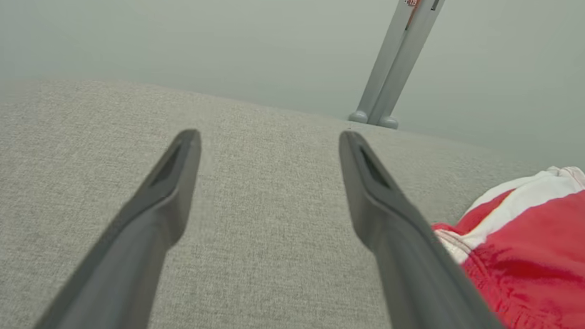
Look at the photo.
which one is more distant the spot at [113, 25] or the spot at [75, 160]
the spot at [113, 25]
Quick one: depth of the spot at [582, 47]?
67.6 centimeters
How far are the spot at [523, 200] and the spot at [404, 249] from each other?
28.4 centimeters
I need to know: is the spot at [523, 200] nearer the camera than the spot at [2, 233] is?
no
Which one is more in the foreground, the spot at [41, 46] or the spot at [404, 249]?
the spot at [404, 249]
